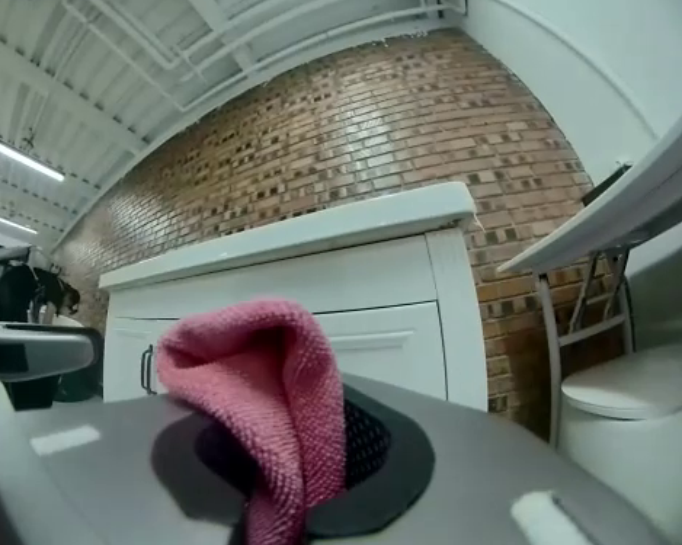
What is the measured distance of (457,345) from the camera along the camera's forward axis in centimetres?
25.5

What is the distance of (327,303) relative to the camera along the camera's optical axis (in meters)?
0.31

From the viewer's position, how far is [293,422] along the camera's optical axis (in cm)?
6.9

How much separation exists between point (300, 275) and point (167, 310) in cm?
34.1

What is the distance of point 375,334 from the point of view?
280mm

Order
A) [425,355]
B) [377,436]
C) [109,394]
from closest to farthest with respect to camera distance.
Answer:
1. [377,436]
2. [425,355]
3. [109,394]

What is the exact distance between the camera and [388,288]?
0.29 m

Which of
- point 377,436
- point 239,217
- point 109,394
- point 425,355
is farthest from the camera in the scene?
point 239,217

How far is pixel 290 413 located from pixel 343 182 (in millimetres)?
915

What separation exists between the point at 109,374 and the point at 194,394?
0.82 m

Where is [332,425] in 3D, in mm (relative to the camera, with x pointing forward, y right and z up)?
(68, -1, -52)

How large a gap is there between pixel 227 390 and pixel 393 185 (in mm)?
878

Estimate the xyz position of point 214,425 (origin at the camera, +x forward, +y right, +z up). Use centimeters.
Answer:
(5.7, -4.0, -5.2)

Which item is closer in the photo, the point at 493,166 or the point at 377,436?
the point at 377,436

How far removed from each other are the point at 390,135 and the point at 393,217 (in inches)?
31.23

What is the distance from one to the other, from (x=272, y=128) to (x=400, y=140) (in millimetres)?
734

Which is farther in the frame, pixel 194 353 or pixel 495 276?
pixel 495 276

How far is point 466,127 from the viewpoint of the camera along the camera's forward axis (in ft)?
2.53

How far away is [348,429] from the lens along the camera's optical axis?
0.252ft

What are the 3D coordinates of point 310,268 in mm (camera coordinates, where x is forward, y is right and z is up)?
(327, -45, 6)

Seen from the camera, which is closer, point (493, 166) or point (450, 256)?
point (450, 256)

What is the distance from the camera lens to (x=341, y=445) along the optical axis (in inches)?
2.61

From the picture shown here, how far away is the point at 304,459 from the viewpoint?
62 mm
